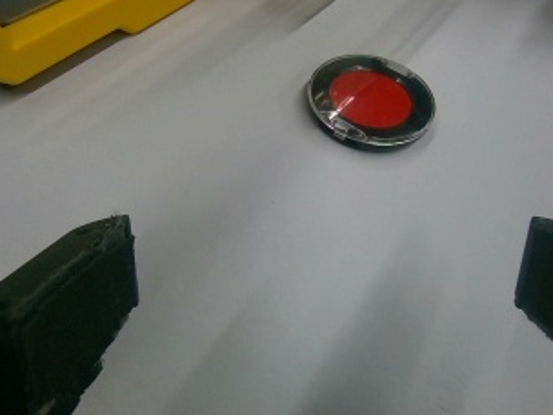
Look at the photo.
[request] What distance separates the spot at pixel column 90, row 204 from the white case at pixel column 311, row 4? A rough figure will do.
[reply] Not in frame.
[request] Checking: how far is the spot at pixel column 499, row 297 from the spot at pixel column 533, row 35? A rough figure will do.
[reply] About 8 in.
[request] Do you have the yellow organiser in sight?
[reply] Yes.
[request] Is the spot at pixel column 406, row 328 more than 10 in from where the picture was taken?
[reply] No.
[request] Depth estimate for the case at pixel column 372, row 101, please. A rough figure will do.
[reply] About 8 in.
